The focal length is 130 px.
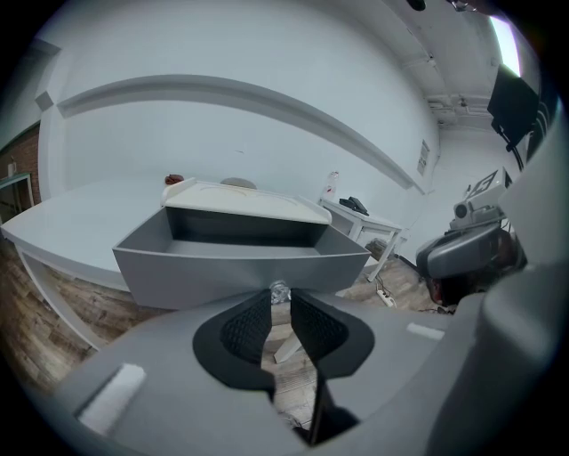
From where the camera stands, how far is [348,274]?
0.141 metres

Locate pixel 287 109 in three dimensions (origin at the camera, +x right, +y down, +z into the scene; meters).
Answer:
(0.033, -0.962, 0.882)

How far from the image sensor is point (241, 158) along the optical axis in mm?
964

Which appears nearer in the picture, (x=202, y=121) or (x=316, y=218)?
(x=316, y=218)

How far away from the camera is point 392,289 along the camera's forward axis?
4.417ft

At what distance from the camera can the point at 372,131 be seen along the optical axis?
1.022 meters

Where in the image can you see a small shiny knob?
(279, 291)

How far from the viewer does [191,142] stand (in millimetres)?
780

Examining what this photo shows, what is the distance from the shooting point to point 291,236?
0.218 meters

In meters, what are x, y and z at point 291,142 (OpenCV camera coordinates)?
(0.064, -0.712, 1.020)

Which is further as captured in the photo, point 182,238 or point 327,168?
point 327,168

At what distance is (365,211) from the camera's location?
3.541 ft

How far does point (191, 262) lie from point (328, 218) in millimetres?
173

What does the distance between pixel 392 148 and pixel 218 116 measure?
70.73 inches

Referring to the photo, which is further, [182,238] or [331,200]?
[331,200]

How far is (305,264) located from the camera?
0.385 ft

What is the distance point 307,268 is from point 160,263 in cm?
12.1

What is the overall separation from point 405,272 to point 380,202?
1.379 m
